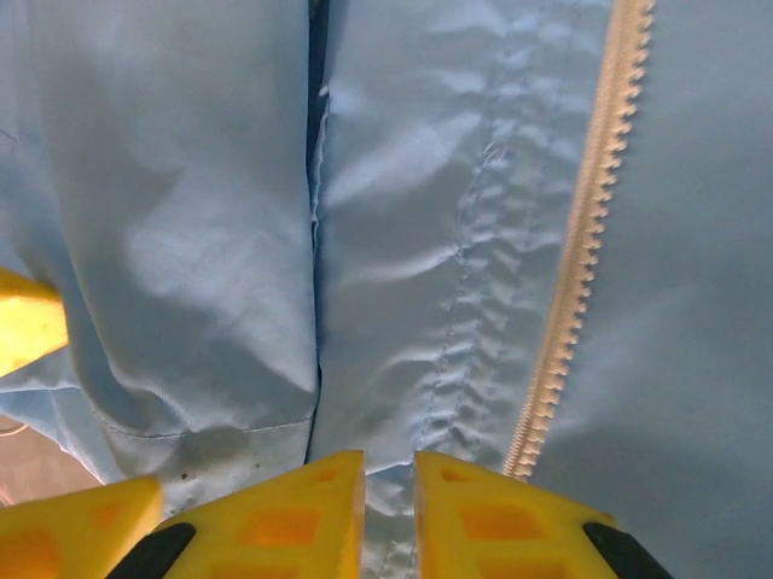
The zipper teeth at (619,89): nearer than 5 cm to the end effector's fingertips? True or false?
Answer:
false
